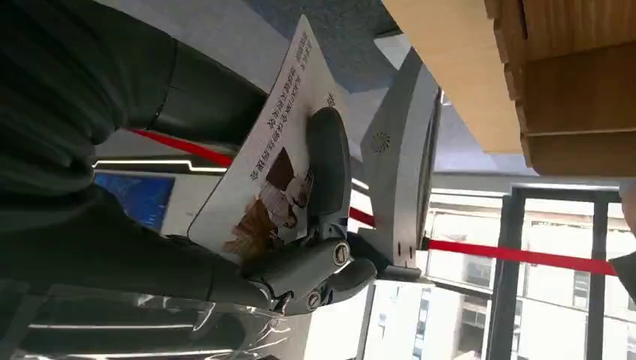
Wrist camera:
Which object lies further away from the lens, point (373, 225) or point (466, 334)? point (466, 334)
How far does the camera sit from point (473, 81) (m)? 0.37 meters
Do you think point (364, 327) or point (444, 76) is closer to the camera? point (444, 76)
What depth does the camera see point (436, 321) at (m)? 3.35 meters
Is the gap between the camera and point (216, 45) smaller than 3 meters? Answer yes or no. yes
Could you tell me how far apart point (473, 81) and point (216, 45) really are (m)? 1.80 meters
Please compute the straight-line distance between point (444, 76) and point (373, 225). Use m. 0.92 meters
